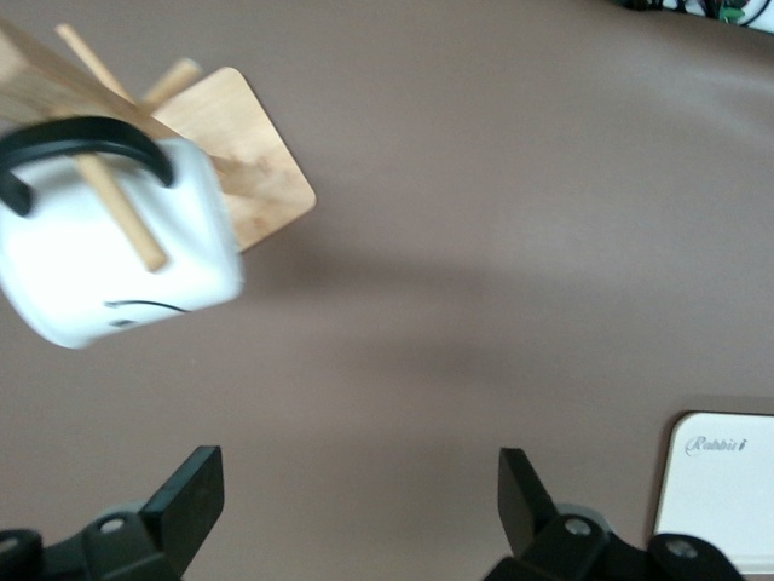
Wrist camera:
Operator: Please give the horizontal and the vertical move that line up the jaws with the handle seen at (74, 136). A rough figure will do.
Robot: Left: 10 cm, up: 12 cm.
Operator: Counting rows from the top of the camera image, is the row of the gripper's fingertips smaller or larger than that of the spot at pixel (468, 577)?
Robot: Smaller.
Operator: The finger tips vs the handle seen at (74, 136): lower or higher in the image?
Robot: Lower.
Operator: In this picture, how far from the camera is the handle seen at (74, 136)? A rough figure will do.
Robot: Approximately 17 cm.
